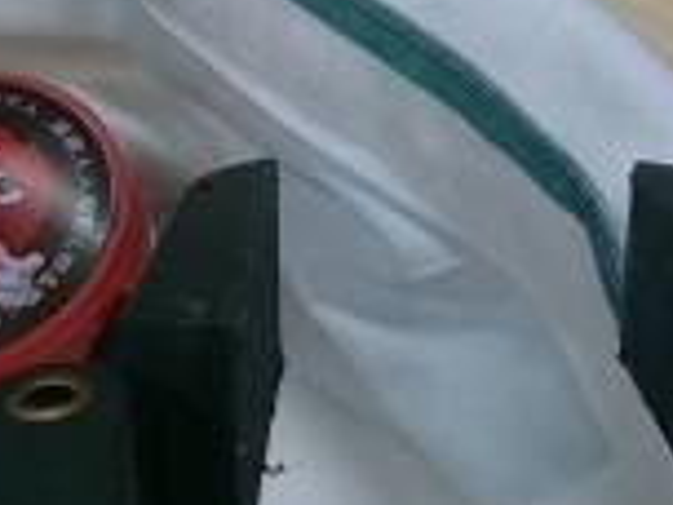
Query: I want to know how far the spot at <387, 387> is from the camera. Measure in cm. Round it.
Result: 21
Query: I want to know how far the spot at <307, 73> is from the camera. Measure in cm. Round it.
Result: 19
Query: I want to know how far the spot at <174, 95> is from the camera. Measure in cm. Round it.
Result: 23
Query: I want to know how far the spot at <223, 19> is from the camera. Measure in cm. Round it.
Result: 20
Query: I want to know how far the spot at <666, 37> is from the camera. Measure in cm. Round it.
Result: 29
